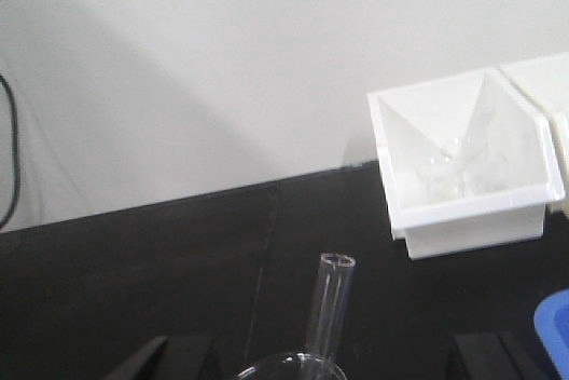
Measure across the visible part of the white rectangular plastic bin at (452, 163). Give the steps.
Physical size ≈ 15.3 cm
Opposite edges: (381, 177), (552, 145)
Apparent size = √((552 − 381)² + (177 − 145)²) = 174 px
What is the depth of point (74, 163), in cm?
76.9
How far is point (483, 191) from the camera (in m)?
0.56
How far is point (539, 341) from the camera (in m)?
0.41
